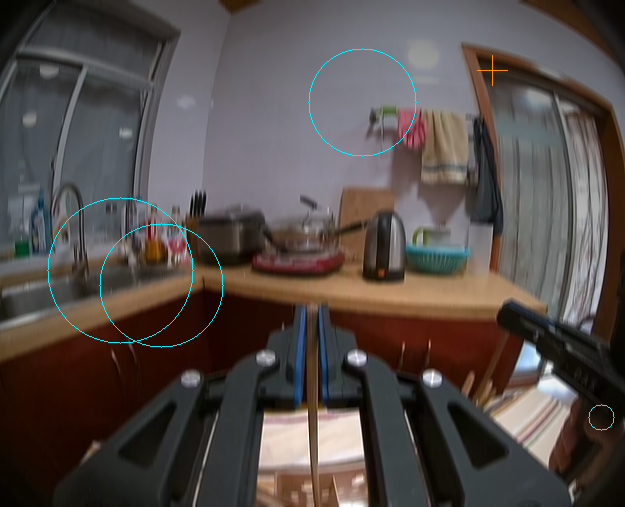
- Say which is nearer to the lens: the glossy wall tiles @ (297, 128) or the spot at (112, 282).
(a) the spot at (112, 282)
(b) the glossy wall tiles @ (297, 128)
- (a)
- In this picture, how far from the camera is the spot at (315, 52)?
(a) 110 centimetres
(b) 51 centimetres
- (a)
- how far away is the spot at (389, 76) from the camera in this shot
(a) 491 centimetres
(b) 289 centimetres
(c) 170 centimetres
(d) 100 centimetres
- (d)
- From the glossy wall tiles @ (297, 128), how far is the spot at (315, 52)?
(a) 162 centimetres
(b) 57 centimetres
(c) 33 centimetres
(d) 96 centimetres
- (b)
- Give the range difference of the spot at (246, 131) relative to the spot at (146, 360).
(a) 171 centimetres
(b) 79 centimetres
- (b)
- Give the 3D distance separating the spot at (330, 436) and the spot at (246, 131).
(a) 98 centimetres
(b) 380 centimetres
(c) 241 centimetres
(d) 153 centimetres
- (d)
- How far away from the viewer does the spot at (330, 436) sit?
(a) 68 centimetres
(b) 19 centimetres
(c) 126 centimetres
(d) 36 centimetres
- (d)
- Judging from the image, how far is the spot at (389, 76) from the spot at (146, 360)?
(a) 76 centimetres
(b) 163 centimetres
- (b)
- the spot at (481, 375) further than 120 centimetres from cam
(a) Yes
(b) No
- (b)
